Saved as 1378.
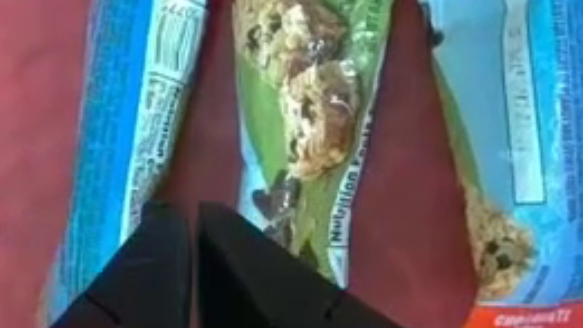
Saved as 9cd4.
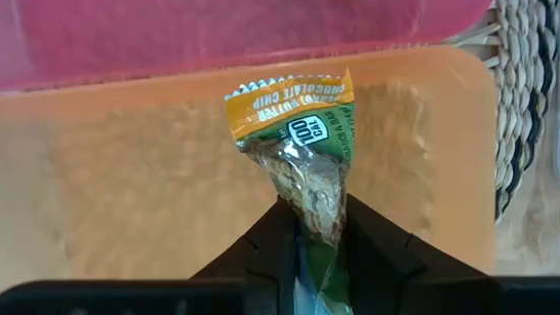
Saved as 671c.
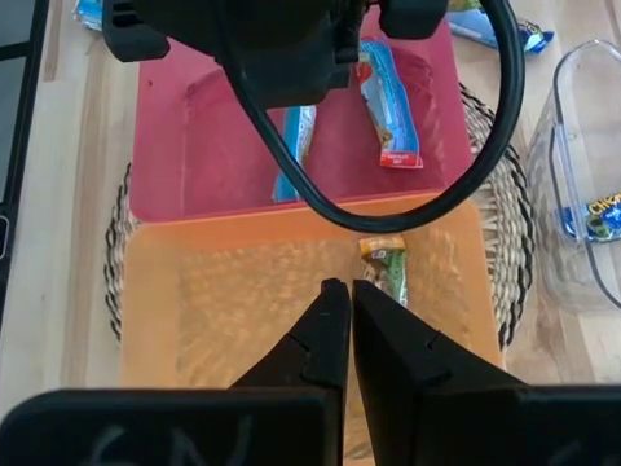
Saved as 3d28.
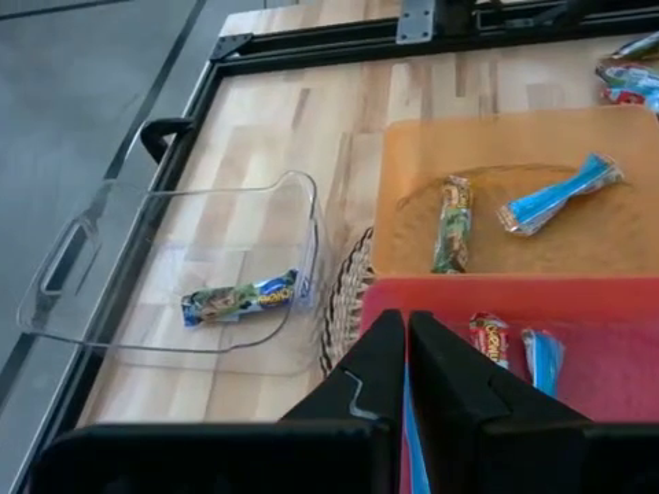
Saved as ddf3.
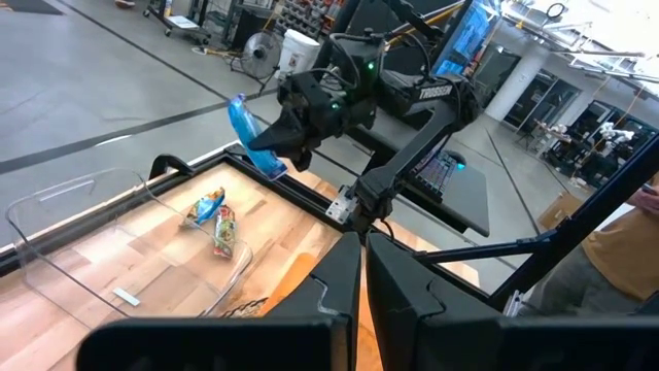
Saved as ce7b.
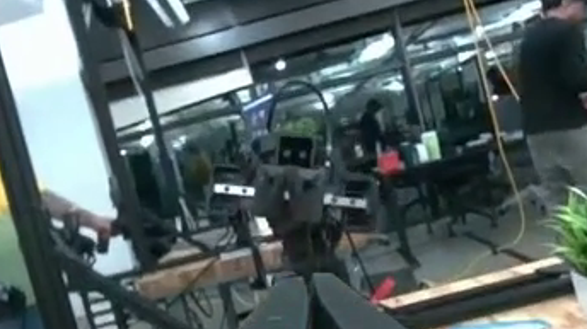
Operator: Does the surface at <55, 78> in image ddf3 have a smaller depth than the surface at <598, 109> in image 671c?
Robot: no
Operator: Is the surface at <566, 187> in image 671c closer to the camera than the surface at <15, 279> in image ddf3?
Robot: yes
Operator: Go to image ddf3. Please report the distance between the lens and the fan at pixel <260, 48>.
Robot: about 370.1 cm
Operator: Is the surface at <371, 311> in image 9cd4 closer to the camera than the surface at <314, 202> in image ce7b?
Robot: yes
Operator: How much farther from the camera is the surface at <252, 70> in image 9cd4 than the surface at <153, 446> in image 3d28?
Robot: 14.9 cm
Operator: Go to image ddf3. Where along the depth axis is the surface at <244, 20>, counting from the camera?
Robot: about 389.5 cm
